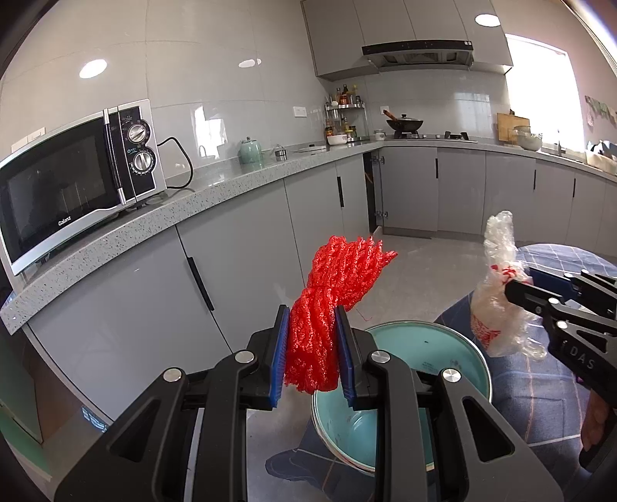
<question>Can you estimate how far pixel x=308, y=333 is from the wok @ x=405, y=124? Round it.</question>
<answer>196cm</answer>
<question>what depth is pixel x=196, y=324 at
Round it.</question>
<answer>50cm</answer>
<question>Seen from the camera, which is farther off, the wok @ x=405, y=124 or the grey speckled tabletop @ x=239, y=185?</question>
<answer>the wok</answer>
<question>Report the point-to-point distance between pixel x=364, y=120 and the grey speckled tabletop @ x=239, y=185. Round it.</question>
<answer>201cm</answer>
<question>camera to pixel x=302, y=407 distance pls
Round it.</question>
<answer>73cm</answer>
